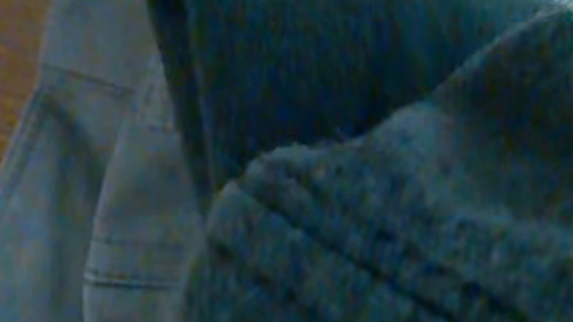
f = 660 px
What depth would a depth sensor at the camera report for the grey-khaki garment @ (73,272)? In cm, please. Reply in plain English. It's roughly 17.1 centimeters from the lens.
Work out how far pixel (33,168) is from the camera's viewpoint. In cm, please. Reply in plain English. Roughly 18.2 centimeters.
What depth does the camera see pixel (91,282) at? In cm, please. Reply in plain English. It's about 16.2 centimeters away.
How far away does pixel (25,143) sit from the point where this was shot? In cm, please. Reply in plain English. Looks like 18.5 centimeters.
Distance of pixel (3,298) from the lens? In cm, please. Reply in plain English. Maybe 17.3 centimeters.
Does pixel (51,101) lie beyond 33 centimeters of the camera? No
distance from camera to pixel (25,23)? In cm, please. Reply in plain English. Roughly 29.9 centimeters from the viewpoint.
Can you tell how far pixel (47,300) is from the camera? In cm, please. Reply in plain English. I'd say 17.1 centimeters.
